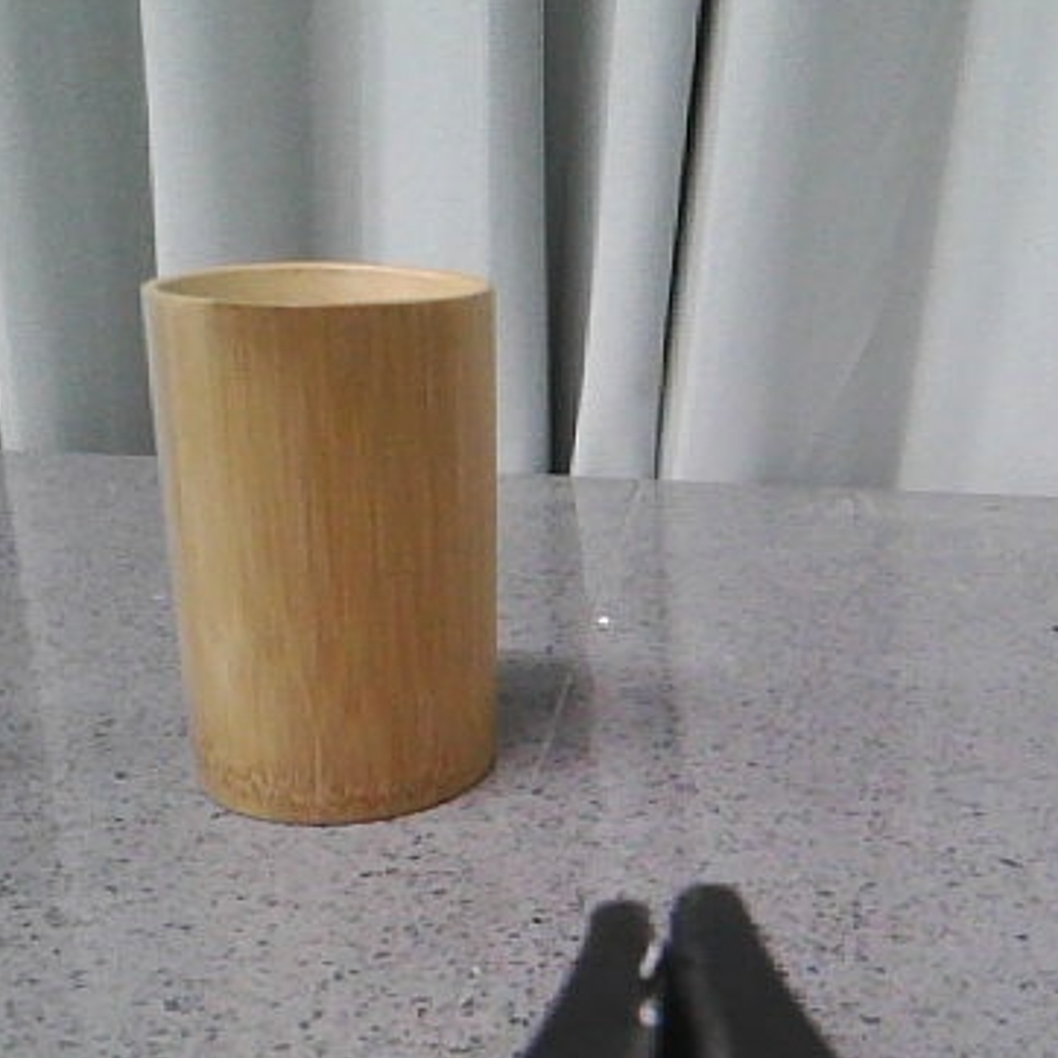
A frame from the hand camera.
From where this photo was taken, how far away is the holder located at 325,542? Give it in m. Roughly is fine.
0.33 metres, roughly.
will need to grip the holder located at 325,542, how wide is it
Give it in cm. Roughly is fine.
8 centimetres wide.
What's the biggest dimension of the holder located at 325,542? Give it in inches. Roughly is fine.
close to 6 inches
